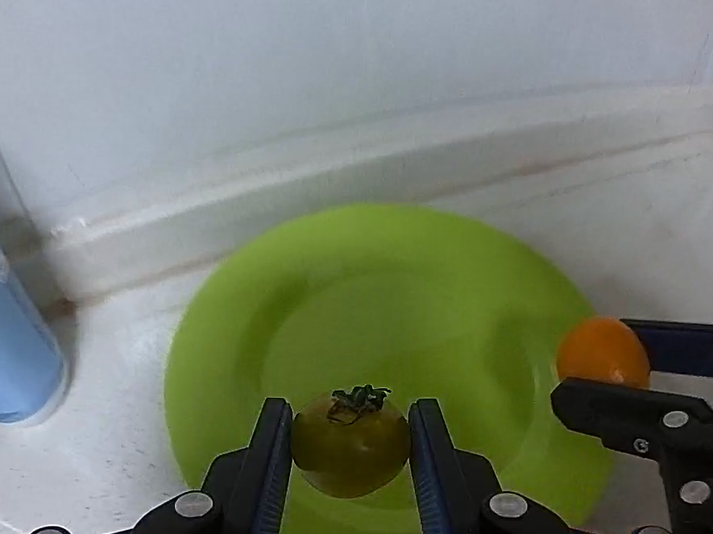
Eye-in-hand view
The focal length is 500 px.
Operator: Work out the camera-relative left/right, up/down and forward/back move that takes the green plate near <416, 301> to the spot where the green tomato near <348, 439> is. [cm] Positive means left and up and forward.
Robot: [3.7, -2.6, -16.4]
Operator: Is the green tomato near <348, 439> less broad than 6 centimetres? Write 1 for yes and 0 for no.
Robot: 1
